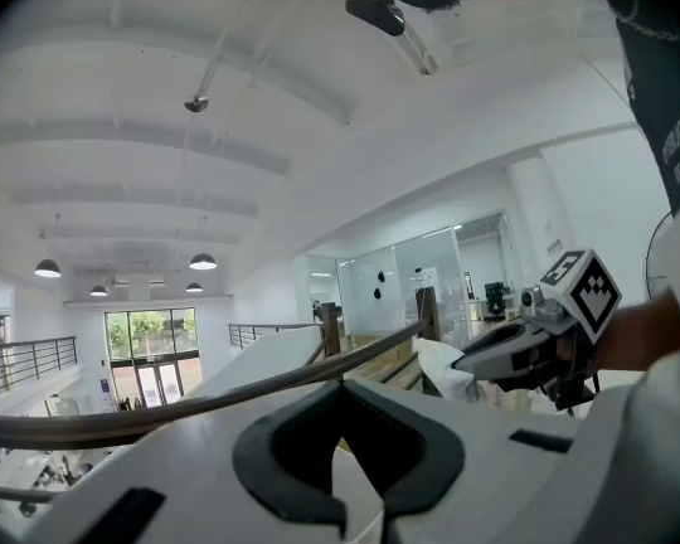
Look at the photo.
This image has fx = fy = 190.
distance camera the point at (436, 221)
Use meters. Answer in JSON.
=> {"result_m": 3.34}
Distance, the point at (475, 315) to the point at (316, 124)? Use meters. Answer in JSON.
=> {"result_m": 7.04}
How far do you reckon the point at (214, 251) is from the point at (436, 221)? Use meters. Answer in JSON.
=> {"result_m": 6.09}
Could you estimate how far the point at (290, 210) is from the camera? Use meters. Answer in JSON.
=> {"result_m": 3.30}
Is the distance from the camera to the point at (316, 124) smaller than the distance from the camera to the point at (215, 229)? Answer in JSON.
=> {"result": true}
What's the distance from my viewpoint to the point at (214, 251)? Use meters. Answer in JSON.
=> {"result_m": 5.35}
What's the depth of the point at (455, 175) in this frame? Use meters. Answer in JSON.
=> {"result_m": 1.46}
depth of the point at (475, 315)
Use meters. Answer in JSON.
=> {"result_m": 5.72}
